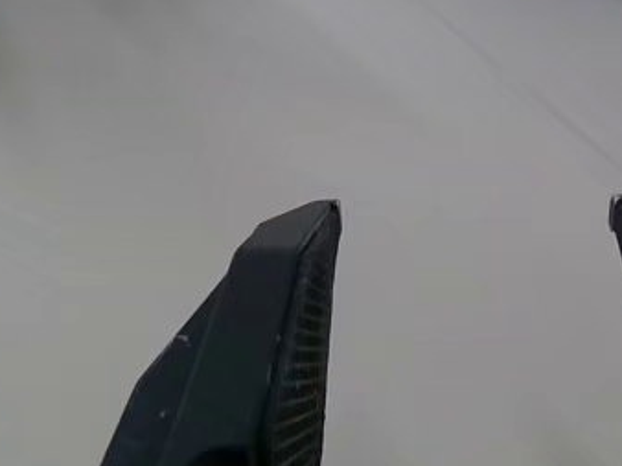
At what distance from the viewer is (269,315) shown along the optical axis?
71 mm

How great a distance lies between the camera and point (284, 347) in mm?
68

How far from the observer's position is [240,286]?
0.248 ft

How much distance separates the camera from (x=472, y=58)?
11.52 inches

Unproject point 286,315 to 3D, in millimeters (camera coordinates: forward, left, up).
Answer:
(71, 2, -8)

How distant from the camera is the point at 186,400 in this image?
66 mm

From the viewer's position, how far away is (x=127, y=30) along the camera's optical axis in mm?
282

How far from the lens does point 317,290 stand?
81 millimetres

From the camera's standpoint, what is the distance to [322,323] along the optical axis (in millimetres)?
85

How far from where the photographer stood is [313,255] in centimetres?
8.1
